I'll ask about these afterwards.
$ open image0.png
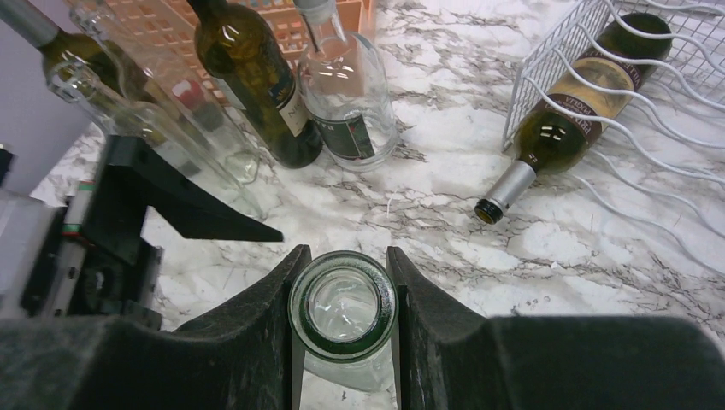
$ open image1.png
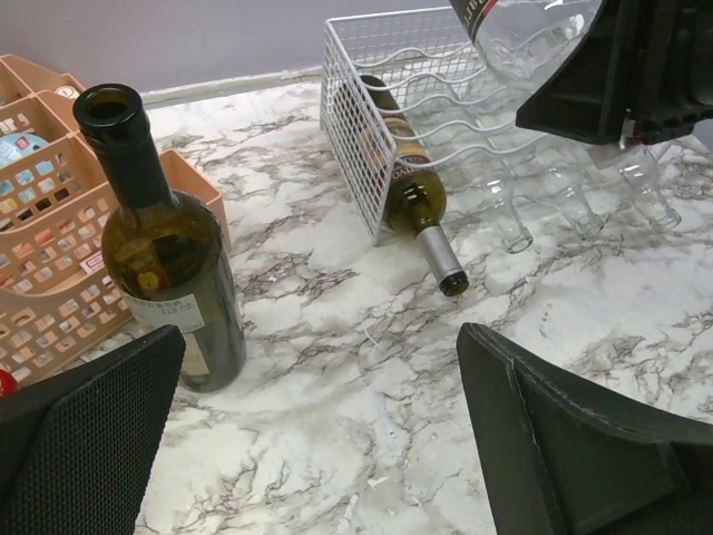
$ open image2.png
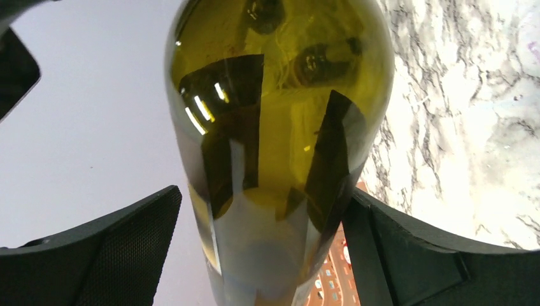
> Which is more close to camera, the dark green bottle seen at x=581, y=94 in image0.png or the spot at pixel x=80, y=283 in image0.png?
the spot at pixel x=80, y=283 in image0.png
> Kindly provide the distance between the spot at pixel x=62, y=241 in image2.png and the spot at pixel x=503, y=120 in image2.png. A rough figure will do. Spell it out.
thirty centimetres
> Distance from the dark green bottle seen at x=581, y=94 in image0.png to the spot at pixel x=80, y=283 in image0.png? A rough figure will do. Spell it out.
forty-four centimetres
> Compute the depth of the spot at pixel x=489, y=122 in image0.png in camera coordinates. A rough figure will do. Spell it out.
forty-seven centimetres
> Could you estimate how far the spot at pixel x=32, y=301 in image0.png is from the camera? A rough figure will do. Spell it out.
sixteen centimetres
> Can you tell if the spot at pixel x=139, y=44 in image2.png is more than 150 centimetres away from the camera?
no
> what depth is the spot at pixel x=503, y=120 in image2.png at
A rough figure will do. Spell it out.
twenty-three centimetres
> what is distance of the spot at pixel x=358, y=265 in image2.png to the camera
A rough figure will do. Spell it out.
twelve centimetres
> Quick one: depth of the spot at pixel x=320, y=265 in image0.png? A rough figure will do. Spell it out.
eleven centimetres
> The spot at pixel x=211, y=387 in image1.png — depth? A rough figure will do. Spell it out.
forty-two centimetres
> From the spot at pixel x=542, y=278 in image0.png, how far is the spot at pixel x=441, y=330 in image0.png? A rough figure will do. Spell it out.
thirty-seven centimetres
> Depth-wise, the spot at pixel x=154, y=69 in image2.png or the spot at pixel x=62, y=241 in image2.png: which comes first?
the spot at pixel x=62, y=241 in image2.png
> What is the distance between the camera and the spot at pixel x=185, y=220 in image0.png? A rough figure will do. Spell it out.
twenty-five centimetres
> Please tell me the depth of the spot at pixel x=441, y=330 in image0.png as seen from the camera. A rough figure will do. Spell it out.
seven centimetres
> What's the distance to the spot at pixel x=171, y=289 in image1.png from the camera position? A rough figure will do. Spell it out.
twenty-eight centimetres
